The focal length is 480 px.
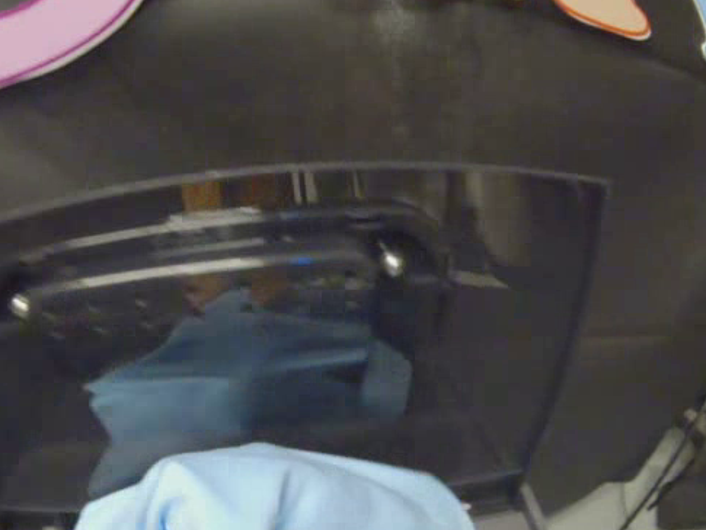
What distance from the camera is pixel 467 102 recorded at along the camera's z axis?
38.4 cm

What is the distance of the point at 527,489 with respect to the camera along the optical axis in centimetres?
25.7

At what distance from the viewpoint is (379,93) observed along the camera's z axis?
1.218 ft

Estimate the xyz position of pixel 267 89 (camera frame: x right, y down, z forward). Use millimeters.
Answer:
(-58, -163, 356)

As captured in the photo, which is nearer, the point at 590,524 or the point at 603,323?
the point at 603,323

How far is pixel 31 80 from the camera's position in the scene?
0.307 metres

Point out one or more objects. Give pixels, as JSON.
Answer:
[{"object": "lid", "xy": [230, 318]}]

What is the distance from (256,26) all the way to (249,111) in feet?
0.274

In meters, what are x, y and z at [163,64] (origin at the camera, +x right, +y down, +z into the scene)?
(-0.133, -0.191, 0.329)

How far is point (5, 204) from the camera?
357mm

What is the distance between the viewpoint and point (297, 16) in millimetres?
327

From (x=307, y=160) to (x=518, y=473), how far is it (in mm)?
309

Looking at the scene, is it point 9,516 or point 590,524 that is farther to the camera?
point 590,524

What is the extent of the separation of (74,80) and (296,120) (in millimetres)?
184

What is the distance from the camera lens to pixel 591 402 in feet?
1.990

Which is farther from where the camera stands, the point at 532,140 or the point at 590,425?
the point at 590,425

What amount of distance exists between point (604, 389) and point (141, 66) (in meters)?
0.692

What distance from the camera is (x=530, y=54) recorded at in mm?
365
